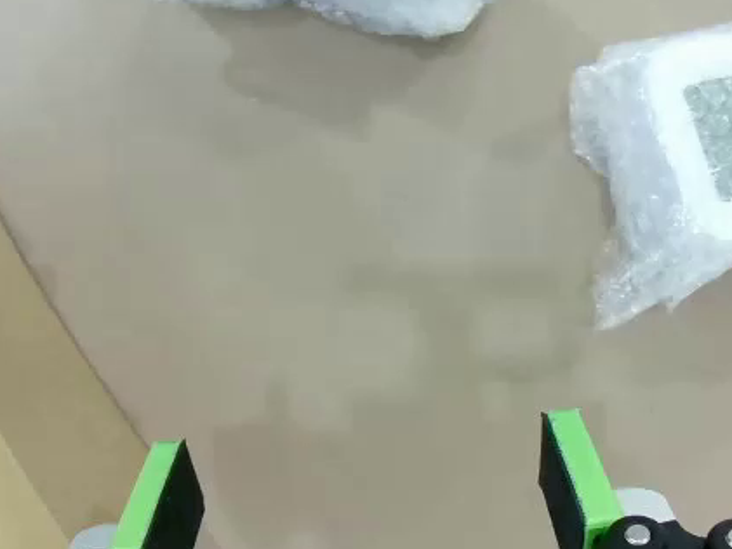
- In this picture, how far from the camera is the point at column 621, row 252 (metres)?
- approximately 0.213 metres
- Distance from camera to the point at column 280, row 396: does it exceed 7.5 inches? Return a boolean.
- true
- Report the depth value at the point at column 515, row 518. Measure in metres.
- approximately 0.235 metres
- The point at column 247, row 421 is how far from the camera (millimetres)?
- approximately 253 millimetres
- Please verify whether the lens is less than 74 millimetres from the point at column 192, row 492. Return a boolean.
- false
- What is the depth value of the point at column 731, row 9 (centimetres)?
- approximately 23.8 centimetres
